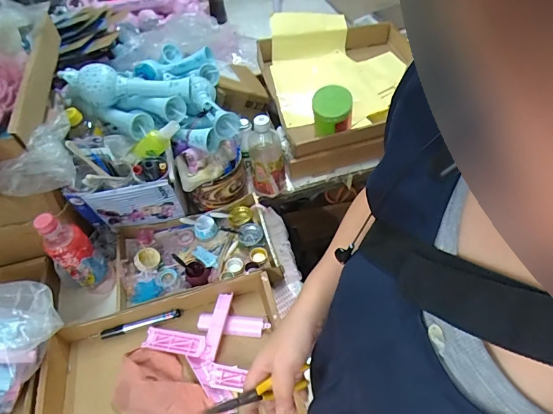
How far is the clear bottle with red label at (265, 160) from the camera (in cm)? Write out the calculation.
Edge pixels: (261, 114), (272, 196)
Real size: about 17.5 cm
Apparent size = sqrt((272 - 261)^2 + (196 - 114)^2) = 83 px
Focal length: about 390 px
Depth = focal length * real size / apparent size = 390 * 17.5 / 83 = 82.2 cm
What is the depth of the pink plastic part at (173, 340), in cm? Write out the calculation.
Edge pixels: (146, 337), (204, 347)
Real size: about 9.9 cm
Apparent size = sqrt((204 - 146)^2 + (347 - 337)^2) = 59 px
Depth = focal length * real size / apparent size = 390 * 9.9 / 59 = 65.4 cm
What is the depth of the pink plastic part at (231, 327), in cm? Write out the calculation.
Edge pixels: (197, 321), (269, 329)
Real size: about 12.6 cm
Apparent size = sqrt((269 - 197)^2 + (329 - 321)^2) = 72 px
Depth = focal length * real size / apparent size = 390 * 12.6 / 72 = 68.2 cm
